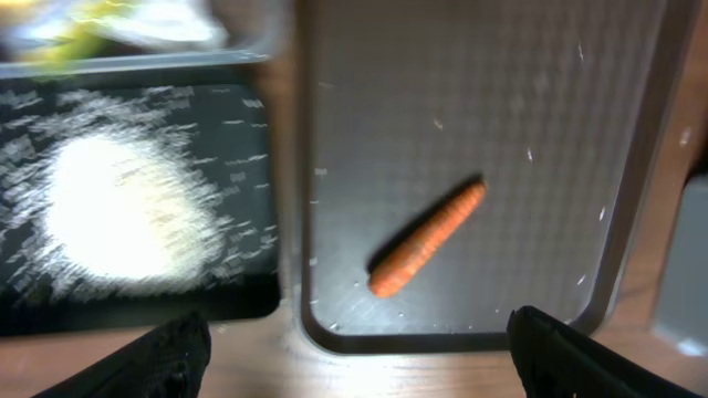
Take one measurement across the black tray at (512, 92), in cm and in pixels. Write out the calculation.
Physical span ~ 30.2 cm
Edge pixels: (301, 176), (646, 176)
Span in the image = 646 - 301 = 345 px
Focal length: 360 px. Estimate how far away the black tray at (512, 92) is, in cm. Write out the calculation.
Distance from the camera = focal length * physical span / span in the image = 360 * 30.2 / 345 = 31.5 cm
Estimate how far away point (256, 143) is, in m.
0.28
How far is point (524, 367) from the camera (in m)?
0.08
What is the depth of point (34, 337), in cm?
28.6
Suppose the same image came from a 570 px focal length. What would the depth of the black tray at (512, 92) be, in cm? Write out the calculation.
Distance from the camera = focal length * physical span / span in the image = 570 * 30.2 / 345 = 49.9 cm
